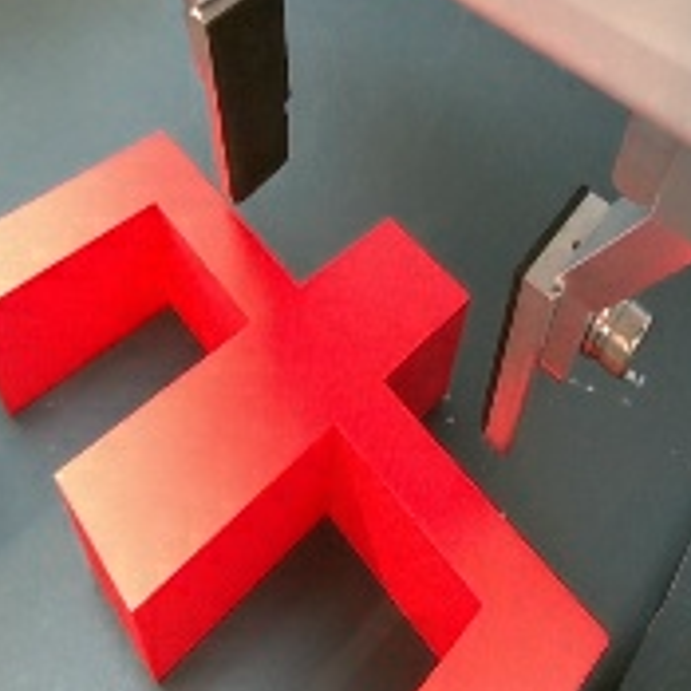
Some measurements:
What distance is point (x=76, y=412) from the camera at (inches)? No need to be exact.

7

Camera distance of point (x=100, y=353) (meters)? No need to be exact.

0.18

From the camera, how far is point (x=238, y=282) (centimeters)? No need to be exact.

16

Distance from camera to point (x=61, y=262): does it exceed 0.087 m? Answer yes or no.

yes

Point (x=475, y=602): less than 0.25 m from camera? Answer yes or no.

yes

